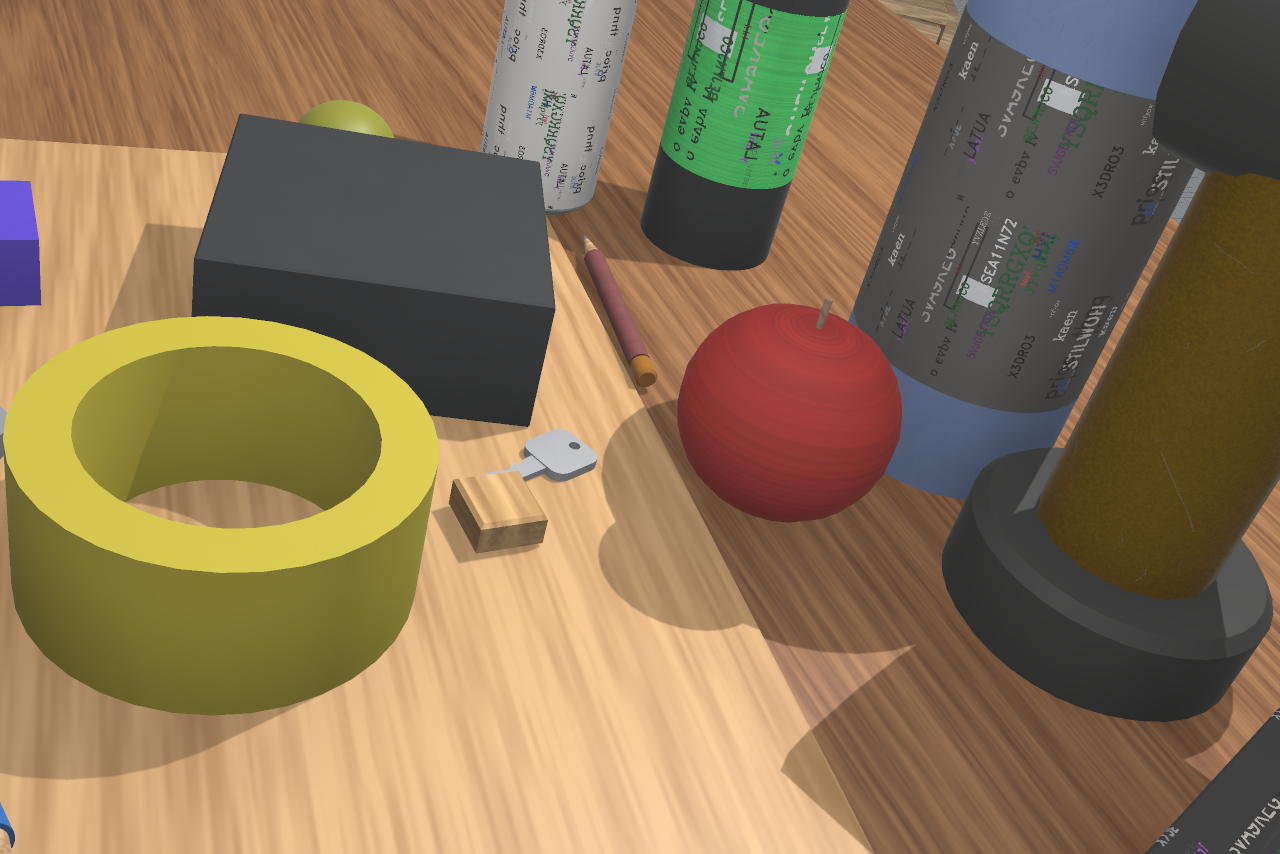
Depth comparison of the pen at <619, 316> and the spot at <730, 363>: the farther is the pen at <619, 316>.
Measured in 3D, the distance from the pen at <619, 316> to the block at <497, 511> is 0.14 m.
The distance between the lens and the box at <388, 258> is 0.43 m.
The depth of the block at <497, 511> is 0.40 m.
